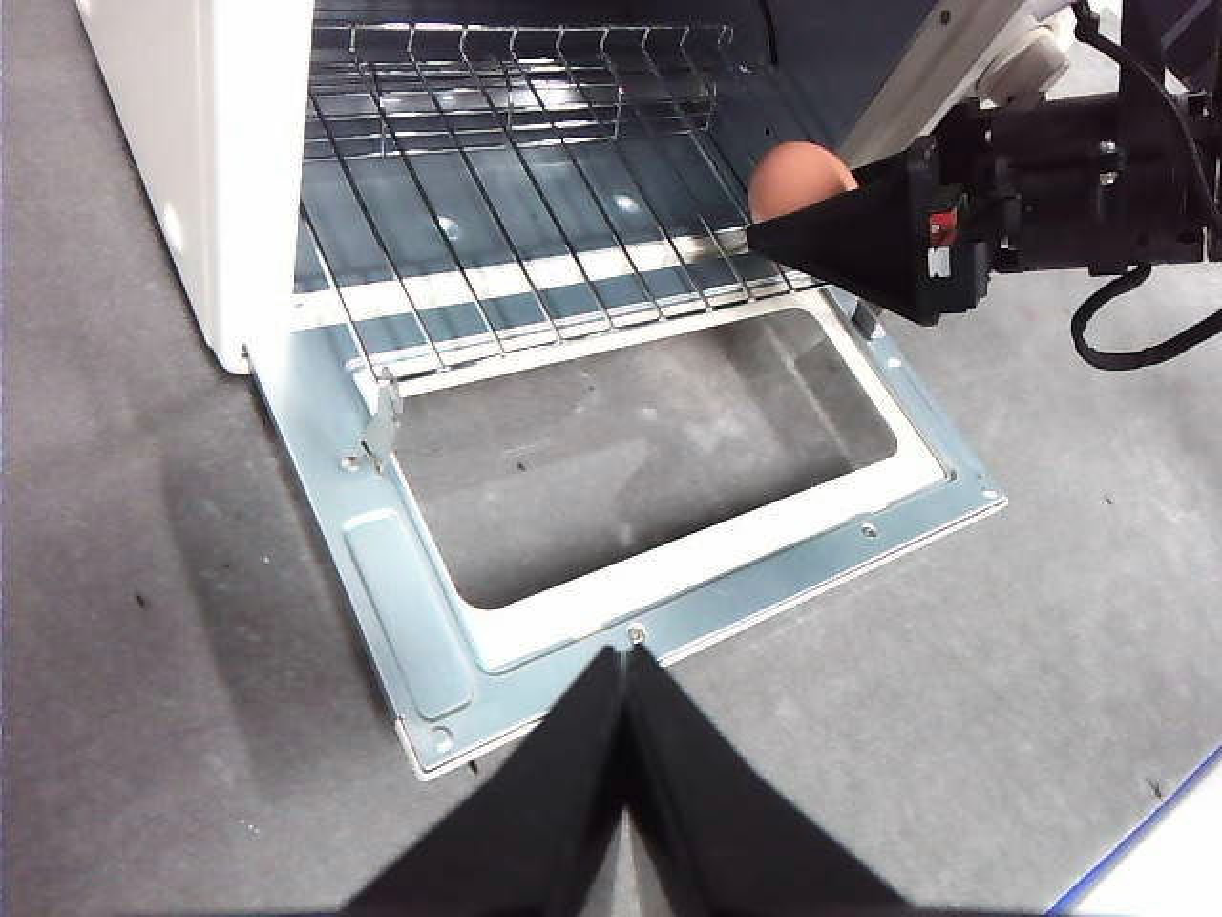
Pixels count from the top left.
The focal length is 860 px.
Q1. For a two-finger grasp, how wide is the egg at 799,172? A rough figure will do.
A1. My estimate is 0.04 m.

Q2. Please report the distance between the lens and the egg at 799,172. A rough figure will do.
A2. Roughly 0.38 m.

